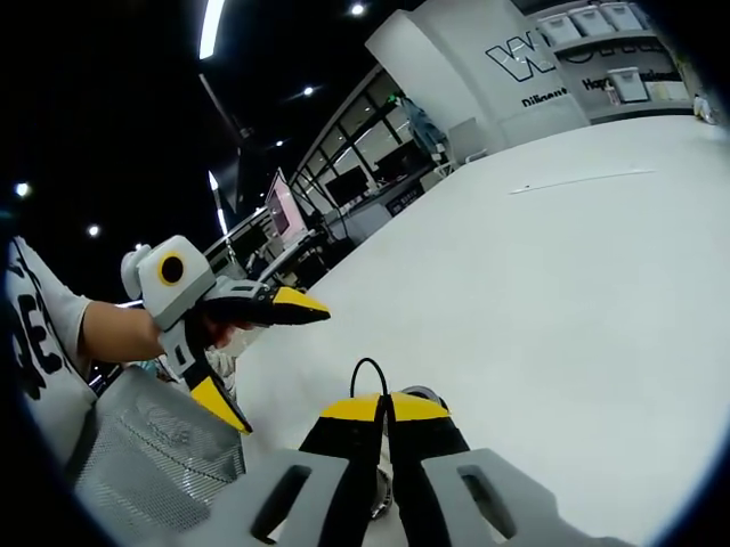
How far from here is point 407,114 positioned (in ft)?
6.598

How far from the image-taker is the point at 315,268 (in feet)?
11.116

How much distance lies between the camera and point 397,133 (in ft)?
10.637

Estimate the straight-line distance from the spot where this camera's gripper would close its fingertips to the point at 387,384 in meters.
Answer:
0.073

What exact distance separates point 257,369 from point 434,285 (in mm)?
345

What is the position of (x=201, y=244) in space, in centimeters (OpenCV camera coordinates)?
(-353.4, -72.0, 394.3)

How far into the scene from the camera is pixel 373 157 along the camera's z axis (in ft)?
12.347

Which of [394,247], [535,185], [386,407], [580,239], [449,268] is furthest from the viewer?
[394,247]

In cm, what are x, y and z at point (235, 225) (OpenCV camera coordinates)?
(-282.3, -110.7, 420.6)

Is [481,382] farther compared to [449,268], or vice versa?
[449,268]

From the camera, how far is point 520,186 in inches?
15.14

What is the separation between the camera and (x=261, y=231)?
3.219 m

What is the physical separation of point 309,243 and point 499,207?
1.878 ft

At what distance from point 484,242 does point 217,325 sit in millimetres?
340

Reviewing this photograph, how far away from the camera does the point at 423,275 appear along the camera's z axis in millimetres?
328

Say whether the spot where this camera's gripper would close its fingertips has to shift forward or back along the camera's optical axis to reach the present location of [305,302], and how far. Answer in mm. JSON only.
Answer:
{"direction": "forward", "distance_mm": 62}

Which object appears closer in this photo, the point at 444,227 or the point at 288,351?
the point at 288,351

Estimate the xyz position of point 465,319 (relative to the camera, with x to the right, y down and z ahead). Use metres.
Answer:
(0.081, 0.036, 0.204)

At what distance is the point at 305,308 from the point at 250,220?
4968mm

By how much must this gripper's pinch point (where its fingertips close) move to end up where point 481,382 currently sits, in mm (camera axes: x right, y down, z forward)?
(67, 7, 15)

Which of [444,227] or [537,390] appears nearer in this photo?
[537,390]

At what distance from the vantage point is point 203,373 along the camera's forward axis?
13.1cm

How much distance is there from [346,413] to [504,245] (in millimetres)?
264

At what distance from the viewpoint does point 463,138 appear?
197.0cm

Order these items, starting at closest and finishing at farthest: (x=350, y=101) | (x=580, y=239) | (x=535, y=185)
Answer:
(x=580, y=239) < (x=535, y=185) < (x=350, y=101)

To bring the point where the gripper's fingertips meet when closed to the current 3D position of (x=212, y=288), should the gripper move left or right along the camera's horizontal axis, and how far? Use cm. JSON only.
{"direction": "left", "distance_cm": 16.4}

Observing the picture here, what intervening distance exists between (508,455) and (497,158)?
36.53 inches
